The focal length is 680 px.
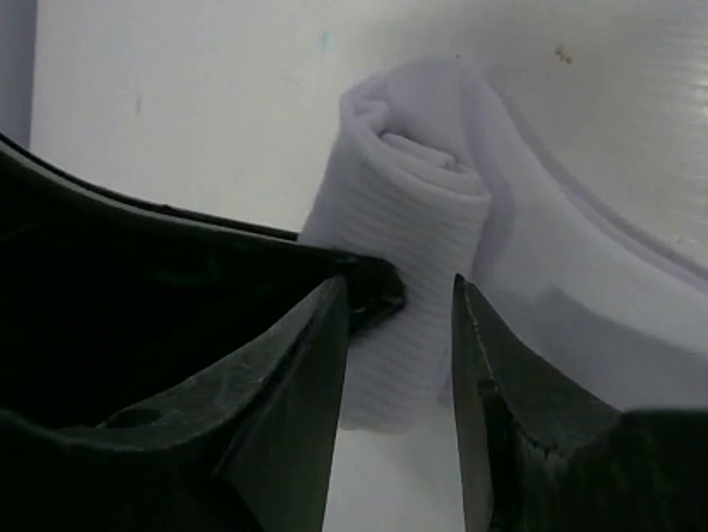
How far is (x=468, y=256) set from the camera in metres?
0.178

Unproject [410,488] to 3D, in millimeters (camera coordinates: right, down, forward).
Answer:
(18, 69, 215)

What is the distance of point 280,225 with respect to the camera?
0.267 meters

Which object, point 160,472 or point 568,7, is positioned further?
point 568,7

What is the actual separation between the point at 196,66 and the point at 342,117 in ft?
0.561

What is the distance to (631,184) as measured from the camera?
147 millimetres

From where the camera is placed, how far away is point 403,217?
0.558 feet

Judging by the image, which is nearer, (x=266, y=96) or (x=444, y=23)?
(x=444, y=23)

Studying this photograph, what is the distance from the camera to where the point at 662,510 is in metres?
0.031

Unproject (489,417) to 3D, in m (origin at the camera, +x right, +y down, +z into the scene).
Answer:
(0.016, 0.017, 0.078)

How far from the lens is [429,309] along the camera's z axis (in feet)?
0.604

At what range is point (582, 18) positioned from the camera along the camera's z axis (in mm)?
154

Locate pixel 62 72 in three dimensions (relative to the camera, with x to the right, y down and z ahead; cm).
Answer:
(-20.6, -13.8, 49.0)

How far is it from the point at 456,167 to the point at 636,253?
2.03 inches

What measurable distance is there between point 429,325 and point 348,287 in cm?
2.7

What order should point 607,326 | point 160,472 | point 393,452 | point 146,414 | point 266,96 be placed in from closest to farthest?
point 160,472 < point 146,414 < point 607,326 < point 393,452 < point 266,96

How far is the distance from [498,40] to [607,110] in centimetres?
4.0

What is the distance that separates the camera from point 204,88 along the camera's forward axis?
314 mm

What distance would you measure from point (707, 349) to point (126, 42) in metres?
0.357

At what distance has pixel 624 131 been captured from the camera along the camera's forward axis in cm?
14.7

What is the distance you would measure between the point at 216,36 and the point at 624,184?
0.214 meters

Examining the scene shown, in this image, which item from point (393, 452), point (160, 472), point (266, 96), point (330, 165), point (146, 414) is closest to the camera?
point (160, 472)

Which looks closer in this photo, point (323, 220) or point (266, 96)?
point (323, 220)
